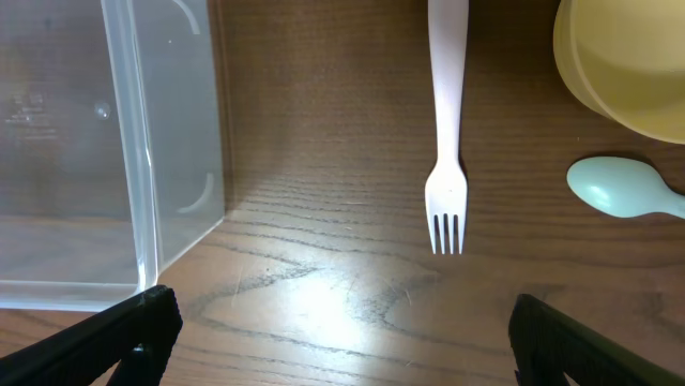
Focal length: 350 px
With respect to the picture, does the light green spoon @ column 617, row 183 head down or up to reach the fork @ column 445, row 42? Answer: up
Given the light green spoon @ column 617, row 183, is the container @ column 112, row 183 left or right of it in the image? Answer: left
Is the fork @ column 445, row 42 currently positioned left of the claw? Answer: No
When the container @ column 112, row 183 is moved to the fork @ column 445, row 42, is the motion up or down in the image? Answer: up
